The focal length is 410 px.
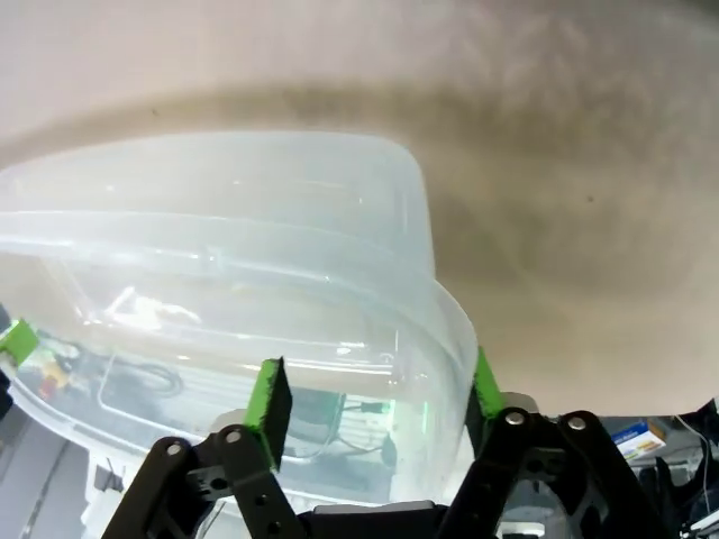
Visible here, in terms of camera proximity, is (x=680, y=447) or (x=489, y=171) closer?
(x=489, y=171)

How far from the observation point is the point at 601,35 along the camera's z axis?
0.104m

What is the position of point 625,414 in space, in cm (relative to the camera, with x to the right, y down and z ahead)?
(20.1, 10.4, 25.3)

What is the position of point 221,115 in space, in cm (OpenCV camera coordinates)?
(-5.8, -6.8, 15.5)

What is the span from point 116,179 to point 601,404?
33.9 centimetres

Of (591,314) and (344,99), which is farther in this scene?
(591,314)

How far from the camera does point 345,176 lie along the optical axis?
0.164 meters

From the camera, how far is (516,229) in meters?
0.168

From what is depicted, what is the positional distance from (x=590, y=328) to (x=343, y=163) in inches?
6.18

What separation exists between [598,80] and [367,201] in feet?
0.341

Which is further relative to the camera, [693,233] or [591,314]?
[591,314]

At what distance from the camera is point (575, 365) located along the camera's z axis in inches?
8.79

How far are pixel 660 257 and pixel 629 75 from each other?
9.2 centimetres

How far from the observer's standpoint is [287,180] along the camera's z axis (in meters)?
0.168

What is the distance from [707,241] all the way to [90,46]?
0.302 m

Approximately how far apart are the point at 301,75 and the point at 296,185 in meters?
0.047

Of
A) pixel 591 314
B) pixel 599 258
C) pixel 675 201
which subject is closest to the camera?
pixel 675 201

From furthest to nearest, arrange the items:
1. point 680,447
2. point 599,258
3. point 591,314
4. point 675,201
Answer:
1. point 680,447
2. point 591,314
3. point 599,258
4. point 675,201

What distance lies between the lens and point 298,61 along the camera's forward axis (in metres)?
0.134

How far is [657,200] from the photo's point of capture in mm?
140

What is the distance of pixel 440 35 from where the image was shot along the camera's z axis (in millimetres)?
119

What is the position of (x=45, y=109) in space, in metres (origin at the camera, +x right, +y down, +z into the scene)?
(-0.172, -0.092, 0.162)

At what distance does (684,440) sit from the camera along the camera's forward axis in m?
1.706
